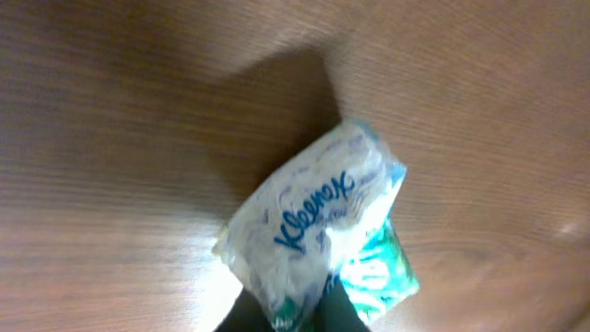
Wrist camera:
Q: Measure the gap from the fingertips to the tissue packet. A rough figure will do.
A: 3 centimetres
